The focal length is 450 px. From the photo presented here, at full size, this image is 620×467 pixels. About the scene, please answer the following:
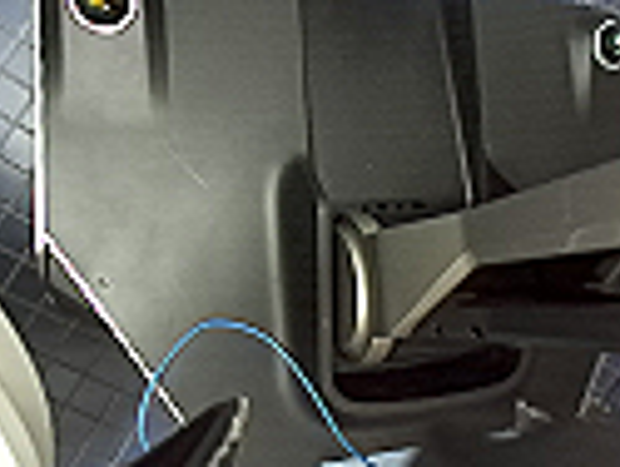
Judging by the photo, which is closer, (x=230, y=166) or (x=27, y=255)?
(x=230, y=166)

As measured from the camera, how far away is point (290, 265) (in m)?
0.388

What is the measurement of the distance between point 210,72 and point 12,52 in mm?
388

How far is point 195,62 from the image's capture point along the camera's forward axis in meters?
0.397

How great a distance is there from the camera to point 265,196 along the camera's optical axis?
0.401 m

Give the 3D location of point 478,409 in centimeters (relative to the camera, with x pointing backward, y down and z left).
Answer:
(-44.3, 17.6, -16.8)

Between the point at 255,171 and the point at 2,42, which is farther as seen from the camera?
the point at 2,42

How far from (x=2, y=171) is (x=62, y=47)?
33.0cm

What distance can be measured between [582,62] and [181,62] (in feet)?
1.474

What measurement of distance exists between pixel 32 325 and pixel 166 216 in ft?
1.277

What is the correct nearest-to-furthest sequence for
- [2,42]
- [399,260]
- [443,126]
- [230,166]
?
[399,260]
[230,166]
[443,126]
[2,42]

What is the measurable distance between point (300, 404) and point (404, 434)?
0.105 metres

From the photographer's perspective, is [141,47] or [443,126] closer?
[141,47]

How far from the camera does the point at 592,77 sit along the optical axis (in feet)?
1.727

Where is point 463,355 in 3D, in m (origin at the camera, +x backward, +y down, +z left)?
(-0.472, 0.129, -0.163)

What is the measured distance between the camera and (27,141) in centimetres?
60.5

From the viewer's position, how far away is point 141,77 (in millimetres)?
379

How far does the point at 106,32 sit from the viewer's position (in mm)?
368

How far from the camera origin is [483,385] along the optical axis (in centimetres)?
42.3

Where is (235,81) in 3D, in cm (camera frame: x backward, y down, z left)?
(-40.5, -13.8, 6.8)

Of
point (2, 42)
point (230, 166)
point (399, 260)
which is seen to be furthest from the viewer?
point (2, 42)

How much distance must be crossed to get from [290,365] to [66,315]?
40.9 centimetres

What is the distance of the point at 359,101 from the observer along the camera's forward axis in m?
0.473
